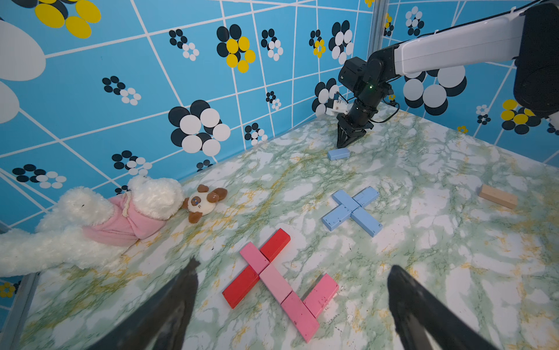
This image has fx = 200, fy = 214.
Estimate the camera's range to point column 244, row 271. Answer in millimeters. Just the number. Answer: 368
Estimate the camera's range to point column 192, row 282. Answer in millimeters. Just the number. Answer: 94
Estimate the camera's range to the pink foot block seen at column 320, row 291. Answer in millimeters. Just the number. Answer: 332
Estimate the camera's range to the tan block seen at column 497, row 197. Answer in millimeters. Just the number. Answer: 431
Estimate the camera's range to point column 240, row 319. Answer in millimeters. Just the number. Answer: 326
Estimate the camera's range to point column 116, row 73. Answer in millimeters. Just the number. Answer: 429
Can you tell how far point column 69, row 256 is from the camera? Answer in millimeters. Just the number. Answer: 346
